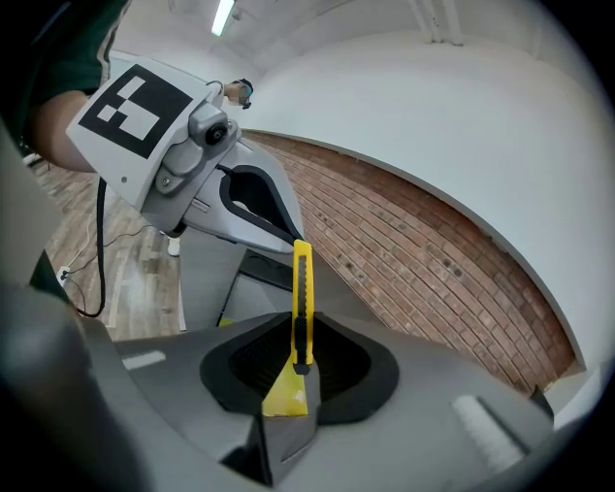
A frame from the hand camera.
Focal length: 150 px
Question: Of point (296, 159) and the knife at (301, 278), which one is farther from the camera?
Answer: Point (296, 159).

Question: Of point (361, 240) and point (252, 112), which one is farther from the camera?
Answer: Point (252, 112).

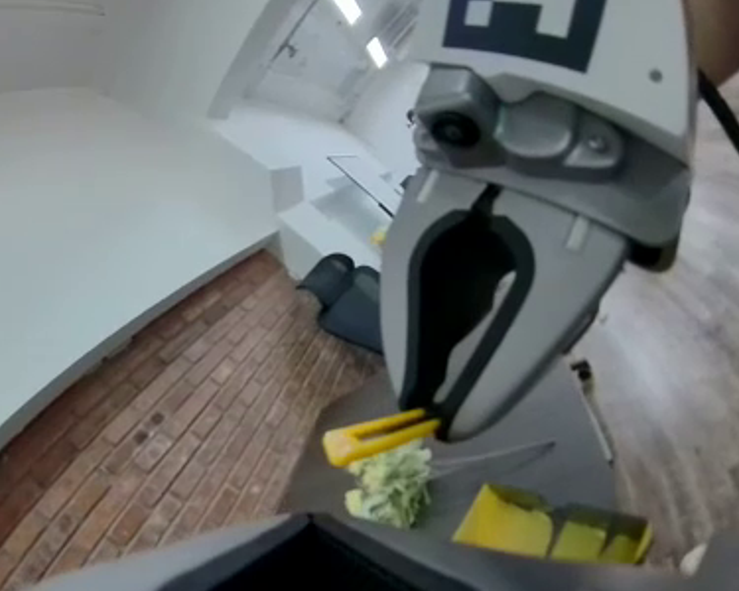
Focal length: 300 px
Question: Of the box at (548, 526) and point (412, 261), which one is farther from the camera?
Answer: The box at (548, 526).

Question: Of point (334, 282) and point (85, 400), which one is farther from the camera?
Answer: Point (334, 282).

